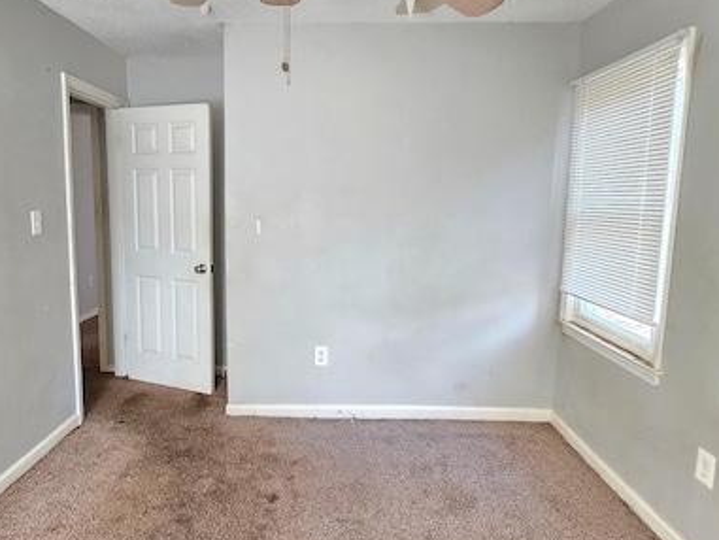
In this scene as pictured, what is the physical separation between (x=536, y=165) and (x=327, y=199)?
48.2 inches

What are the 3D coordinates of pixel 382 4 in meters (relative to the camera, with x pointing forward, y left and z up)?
(2.25, -0.10, 1.34)

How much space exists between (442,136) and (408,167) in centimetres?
26

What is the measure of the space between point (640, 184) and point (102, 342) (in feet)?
11.6

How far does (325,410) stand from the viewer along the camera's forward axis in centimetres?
280

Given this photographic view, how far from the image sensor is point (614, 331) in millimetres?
2369

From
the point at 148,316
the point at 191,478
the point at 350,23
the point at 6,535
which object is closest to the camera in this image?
the point at 6,535

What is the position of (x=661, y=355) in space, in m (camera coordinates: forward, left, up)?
(1.98, -1.21, -0.34)

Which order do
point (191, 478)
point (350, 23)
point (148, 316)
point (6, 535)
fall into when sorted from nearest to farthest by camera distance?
1. point (6, 535)
2. point (191, 478)
3. point (350, 23)
4. point (148, 316)

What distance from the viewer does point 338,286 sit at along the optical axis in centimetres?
272

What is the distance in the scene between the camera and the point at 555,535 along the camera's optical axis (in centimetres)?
194

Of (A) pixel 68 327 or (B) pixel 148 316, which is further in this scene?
(B) pixel 148 316

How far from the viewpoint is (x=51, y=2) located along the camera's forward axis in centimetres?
211

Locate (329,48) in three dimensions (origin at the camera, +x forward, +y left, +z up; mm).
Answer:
(2514, 192, 1265)

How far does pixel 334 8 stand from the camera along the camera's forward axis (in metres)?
2.28

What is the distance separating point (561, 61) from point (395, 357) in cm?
195

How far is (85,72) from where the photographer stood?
2.52m

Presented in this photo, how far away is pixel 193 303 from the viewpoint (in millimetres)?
2982

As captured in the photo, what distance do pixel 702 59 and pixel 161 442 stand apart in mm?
2972

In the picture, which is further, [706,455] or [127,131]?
[127,131]

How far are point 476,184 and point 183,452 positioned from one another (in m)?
2.20

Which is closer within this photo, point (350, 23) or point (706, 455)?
point (706, 455)

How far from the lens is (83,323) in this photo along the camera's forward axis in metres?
4.41
